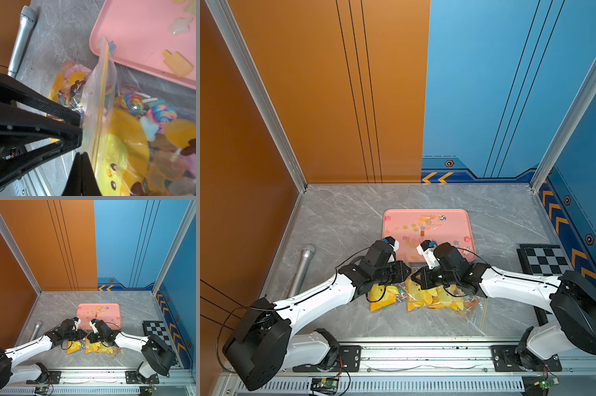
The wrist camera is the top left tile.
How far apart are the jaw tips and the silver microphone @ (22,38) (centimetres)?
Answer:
41.6 centimetres
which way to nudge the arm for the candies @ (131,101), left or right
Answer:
Right
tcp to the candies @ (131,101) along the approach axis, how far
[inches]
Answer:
2.1 inches
